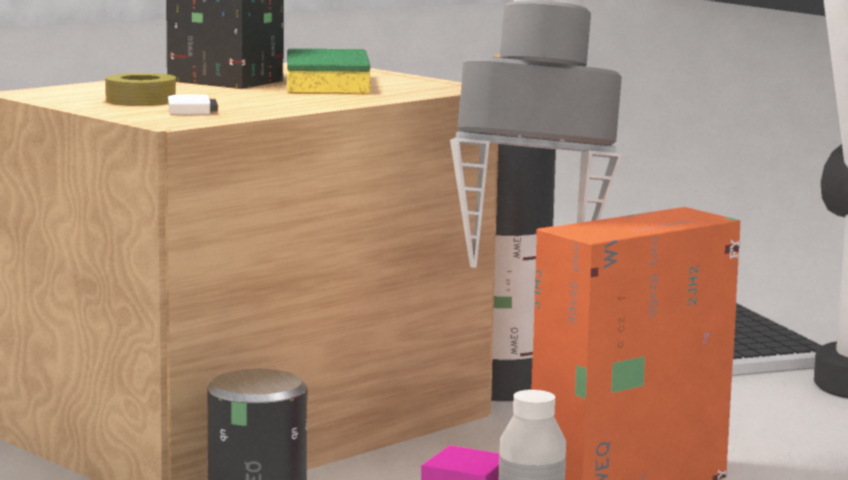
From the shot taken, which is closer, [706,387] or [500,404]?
[706,387]

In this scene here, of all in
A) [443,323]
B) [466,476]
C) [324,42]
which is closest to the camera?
[466,476]

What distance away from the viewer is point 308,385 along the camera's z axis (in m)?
1.553

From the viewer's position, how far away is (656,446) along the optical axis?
4.953 feet

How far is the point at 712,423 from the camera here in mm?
1545

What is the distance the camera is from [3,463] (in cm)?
156.9

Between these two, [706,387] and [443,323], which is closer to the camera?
[706,387]

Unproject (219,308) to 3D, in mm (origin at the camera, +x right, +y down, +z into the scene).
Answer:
(-157, 52, 1473)

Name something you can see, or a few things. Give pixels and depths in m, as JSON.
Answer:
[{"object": "bottle", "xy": [532, 440], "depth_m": 1.392}, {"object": "box", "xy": [639, 342], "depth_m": 1.476}]

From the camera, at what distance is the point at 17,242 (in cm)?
156.6

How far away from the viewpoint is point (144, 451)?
4.848ft

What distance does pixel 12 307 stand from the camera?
158.5 centimetres

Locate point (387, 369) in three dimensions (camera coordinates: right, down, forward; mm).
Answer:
(-31, 109, 1614)

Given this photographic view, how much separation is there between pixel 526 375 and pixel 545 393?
0.346 meters

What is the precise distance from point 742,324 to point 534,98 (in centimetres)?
57.2

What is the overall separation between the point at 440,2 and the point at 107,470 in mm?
3865

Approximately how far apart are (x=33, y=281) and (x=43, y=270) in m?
0.019

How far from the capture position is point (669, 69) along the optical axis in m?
4.055
